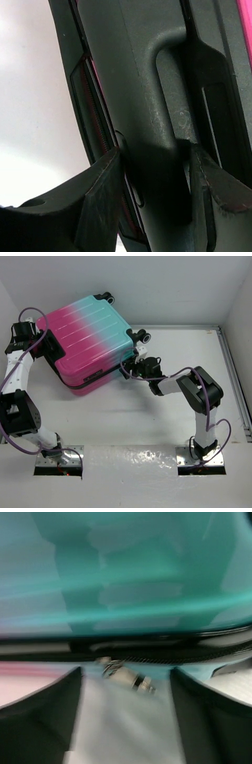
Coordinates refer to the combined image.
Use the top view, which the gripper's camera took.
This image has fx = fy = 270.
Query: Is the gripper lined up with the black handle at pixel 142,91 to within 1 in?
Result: Nope
